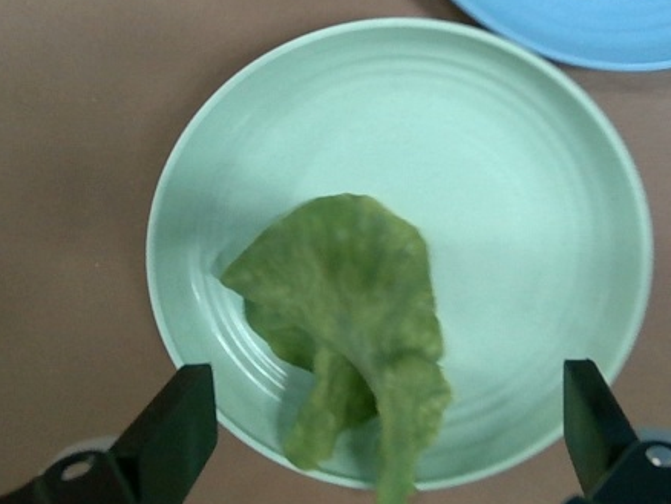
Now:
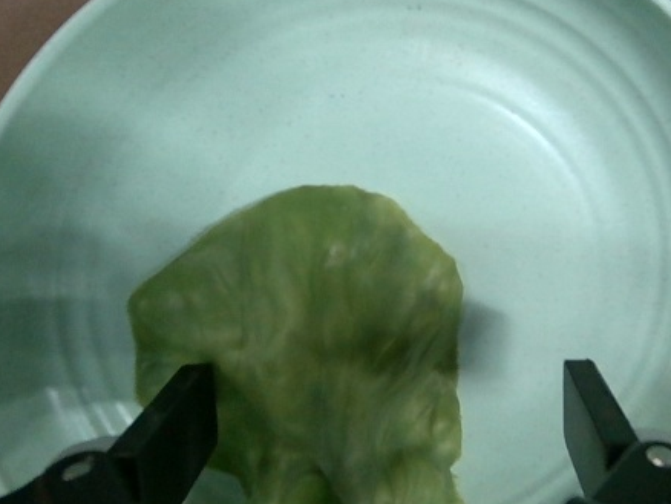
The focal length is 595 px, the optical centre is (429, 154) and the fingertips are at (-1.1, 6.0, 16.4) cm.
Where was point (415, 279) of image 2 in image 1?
[393, 243]
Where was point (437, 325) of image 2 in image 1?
[413, 272]
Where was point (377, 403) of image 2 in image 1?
[380, 321]
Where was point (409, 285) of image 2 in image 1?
[389, 247]
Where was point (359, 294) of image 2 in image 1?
[359, 257]
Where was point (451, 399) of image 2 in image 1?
[433, 319]
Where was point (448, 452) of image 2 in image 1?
[434, 352]
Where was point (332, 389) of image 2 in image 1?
[350, 314]
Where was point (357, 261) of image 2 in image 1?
[355, 237]
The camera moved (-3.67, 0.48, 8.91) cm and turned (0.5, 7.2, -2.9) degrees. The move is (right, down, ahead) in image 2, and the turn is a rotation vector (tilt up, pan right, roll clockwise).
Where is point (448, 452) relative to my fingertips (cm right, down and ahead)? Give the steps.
Same point in image 1: (434, 352)
Lens distortion: small
With the camera's turn undone = (434, 352) rotated by (-0.5, -7.2, 2.9) degrees = (349, 357)
Shift in x = 349 - 448 = -99 px
Pixels from centre = 349 - 429 = -80 px
Depth = (focal length × move right - pixels from centre × move ahead) / shift = (595 × (-3.67) - (-80) × 8.91) / (-99) = (-2183.65 - (-712.8)) / (-99) = -1470.85 / (-99) = 14.9 cm
Right of the camera = (x - centre x) × depth / focal length = (448 - 429) × 14.9 / 595 = 0.5 cm
Down from the camera = (y - centre y) × depth / focal length = (452 - 154) × 14.9 / 595 = 7.5 cm
Offset = (right, down, depth) - fingertips = (0.5, 7.5, 14.9) - (-1.1, 6.0, 16.4) = (1.6, 1.5, -1.5) cm
Is that point where the fingertips would close? maybe
